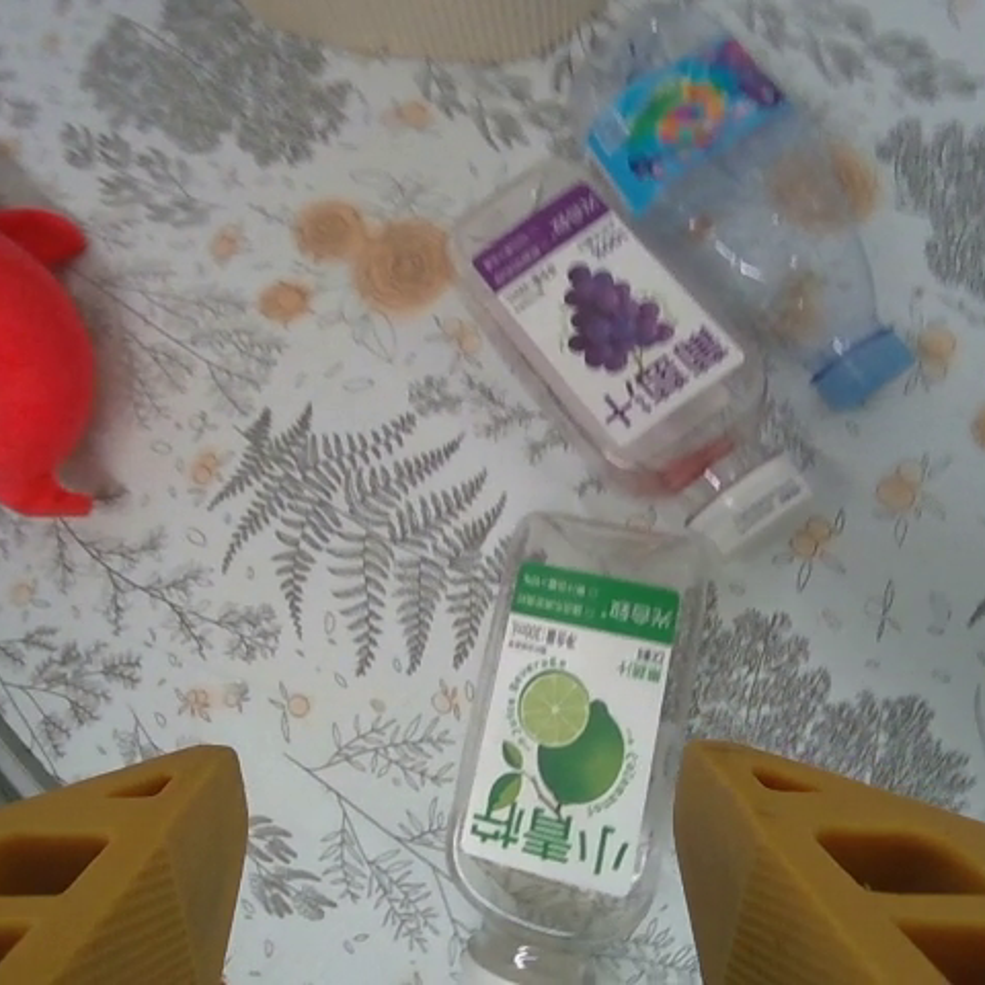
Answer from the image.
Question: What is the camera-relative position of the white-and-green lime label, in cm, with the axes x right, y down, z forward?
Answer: 3.4, 8.3, 25.0

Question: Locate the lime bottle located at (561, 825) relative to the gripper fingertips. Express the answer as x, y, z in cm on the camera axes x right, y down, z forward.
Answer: 3.1, 6.7, 15.1

